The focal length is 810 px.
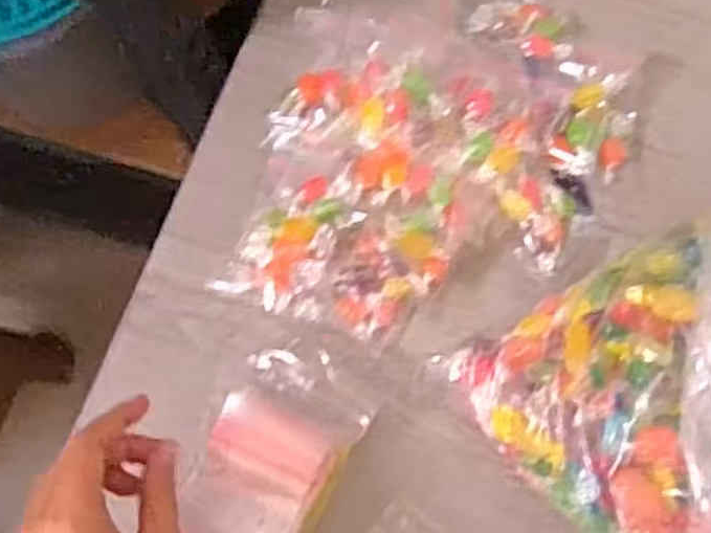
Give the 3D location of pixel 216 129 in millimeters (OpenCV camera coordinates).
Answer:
(-84, -85, 510)

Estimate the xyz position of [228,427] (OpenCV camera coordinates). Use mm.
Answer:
(-65, 84, 440)

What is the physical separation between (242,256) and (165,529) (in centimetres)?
15.4

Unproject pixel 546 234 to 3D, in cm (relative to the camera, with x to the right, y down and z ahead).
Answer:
(11.3, -1.9, 46.9)

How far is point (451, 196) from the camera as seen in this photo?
0.455 metres

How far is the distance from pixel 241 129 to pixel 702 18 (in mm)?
319

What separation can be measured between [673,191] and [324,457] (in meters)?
0.268

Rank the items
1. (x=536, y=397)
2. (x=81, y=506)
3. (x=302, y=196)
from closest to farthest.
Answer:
1. (x=81, y=506)
2. (x=536, y=397)
3. (x=302, y=196)

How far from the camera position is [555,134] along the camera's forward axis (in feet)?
1.550

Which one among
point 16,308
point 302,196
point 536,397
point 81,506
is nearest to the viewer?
point 81,506

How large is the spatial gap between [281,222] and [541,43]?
195 millimetres

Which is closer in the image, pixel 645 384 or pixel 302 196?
pixel 645 384

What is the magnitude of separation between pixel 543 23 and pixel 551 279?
0.162m

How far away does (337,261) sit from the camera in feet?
1.485

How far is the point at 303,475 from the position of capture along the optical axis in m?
0.432

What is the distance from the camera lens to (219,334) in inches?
18.68

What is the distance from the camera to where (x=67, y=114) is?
80.6cm

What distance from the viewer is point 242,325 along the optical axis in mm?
475

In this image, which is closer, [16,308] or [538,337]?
[538,337]

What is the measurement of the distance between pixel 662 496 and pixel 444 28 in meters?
0.296

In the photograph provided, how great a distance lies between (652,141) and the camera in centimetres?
49.9

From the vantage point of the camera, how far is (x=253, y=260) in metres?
0.455

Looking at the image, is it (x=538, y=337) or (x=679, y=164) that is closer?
(x=538, y=337)
